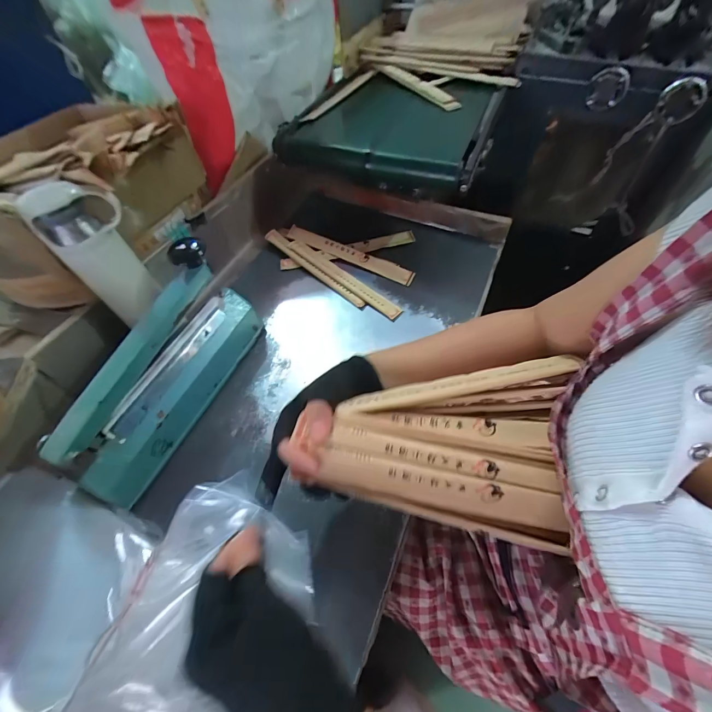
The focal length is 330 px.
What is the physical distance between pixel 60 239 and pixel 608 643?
574 millimetres

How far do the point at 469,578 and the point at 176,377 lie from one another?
0.426 meters

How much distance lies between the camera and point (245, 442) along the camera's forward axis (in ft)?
1.471

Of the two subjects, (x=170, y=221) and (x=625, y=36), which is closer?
(x=170, y=221)

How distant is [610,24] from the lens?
0.675 metres

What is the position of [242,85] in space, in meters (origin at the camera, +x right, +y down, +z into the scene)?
(-0.186, -0.443, 0.541)

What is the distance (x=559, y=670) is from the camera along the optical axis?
0.808 feet

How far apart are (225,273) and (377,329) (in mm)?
306

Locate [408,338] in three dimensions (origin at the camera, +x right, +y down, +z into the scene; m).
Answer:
(0.089, -0.029, 0.557)

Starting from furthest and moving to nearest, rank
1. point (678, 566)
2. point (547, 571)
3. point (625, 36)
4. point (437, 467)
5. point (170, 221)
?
1. point (625, 36)
2. point (170, 221)
3. point (547, 571)
4. point (437, 467)
5. point (678, 566)

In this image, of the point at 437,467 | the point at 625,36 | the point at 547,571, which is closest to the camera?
the point at 437,467

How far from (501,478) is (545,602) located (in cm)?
11.9

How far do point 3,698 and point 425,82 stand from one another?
101.6 centimetres

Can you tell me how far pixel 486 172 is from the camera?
28.44 inches

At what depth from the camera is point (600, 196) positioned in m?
0.808

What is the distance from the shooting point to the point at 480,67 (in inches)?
26.24

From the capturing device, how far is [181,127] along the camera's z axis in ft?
1.481

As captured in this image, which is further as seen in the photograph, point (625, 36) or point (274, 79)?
point (625, 36)

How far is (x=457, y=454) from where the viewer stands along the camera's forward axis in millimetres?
283

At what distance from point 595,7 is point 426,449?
101.1 centimetres

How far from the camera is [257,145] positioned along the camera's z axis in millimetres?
596

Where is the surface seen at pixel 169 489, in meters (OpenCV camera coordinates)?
(-0.235, 0.169, 0.416)

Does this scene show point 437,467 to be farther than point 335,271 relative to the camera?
No
